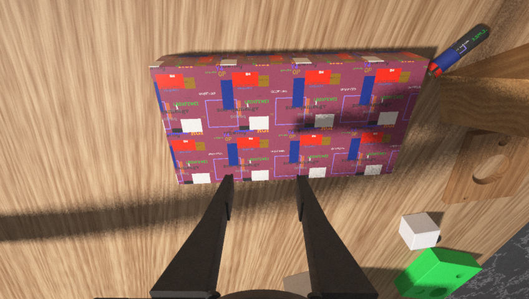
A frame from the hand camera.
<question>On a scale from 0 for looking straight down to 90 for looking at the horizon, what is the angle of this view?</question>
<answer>32°</answer>
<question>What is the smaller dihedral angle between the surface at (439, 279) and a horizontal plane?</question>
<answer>0°</answer>
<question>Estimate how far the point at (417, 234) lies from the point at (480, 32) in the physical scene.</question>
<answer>24 centimetres</answer>
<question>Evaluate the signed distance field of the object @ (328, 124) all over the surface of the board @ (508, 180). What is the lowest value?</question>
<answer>10 centimetres</answer>
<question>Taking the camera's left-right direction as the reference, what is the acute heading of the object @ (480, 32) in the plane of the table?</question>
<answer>46°</answer>
